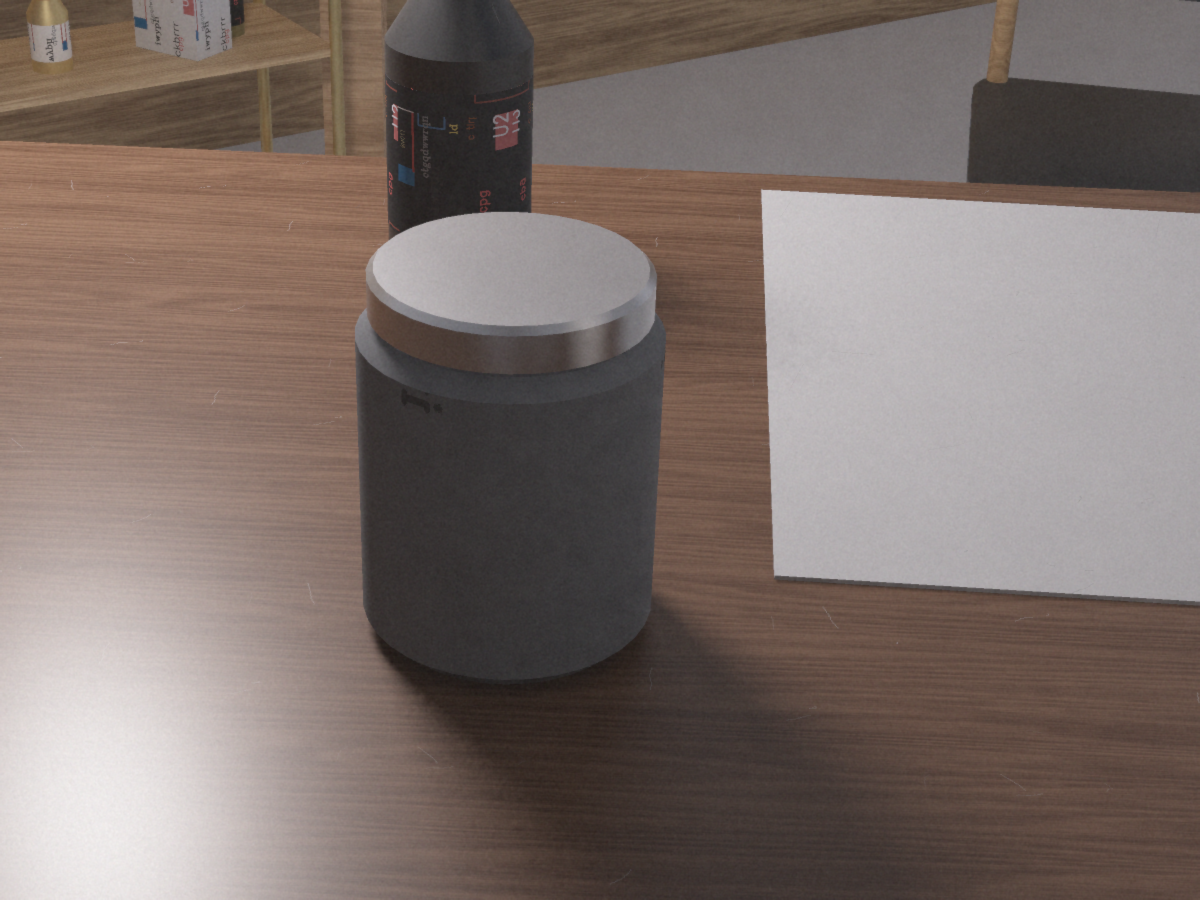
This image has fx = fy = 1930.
The z-distance from the camera to the jar located at (508, 444) is 0.510 meters.
Weighing the spot at pixel (491, 103) against the spot at pixel (279, 701) for camera distance, the nearer is the spot at pixel (279, 701).
The camera is separated from the spot at pixel (490, 229) by 0.554 meters.
Seen from the camera, the spot at pixel (170, 819) lies at a depth of 0.501 meters.
